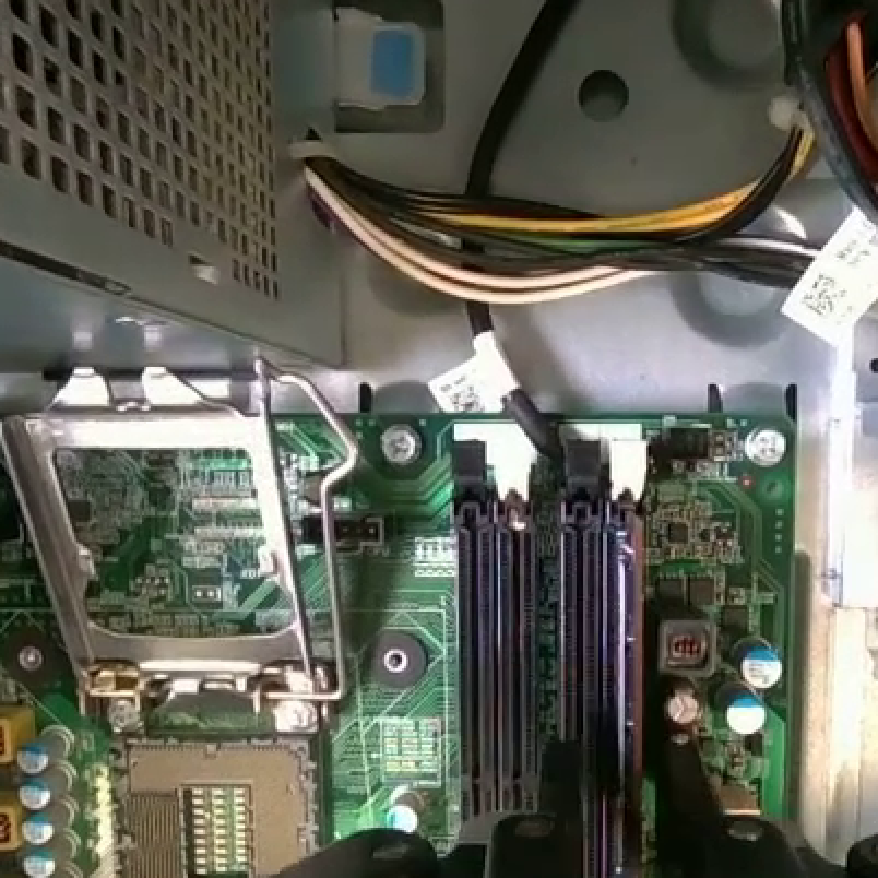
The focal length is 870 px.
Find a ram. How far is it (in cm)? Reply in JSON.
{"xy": [623, 654], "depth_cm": 16.2}
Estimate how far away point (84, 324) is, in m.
0.11
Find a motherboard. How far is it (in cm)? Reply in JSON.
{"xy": [409, 590], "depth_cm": 17.3}
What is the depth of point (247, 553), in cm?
17.1
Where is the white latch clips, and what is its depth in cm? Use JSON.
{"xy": [623, 461], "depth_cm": 15.5}
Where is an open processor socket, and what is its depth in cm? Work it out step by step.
Pixel: (208, 817)
Endpoints: (123, 833), (313, 833)
Size in pixels = 313 - 123 = 190 px
True size: about 3.9 cm
Distance = focal length * true size / size in pixels = 870 * 3.9 / 190 = 17.9 cm
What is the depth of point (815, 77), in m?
0.12
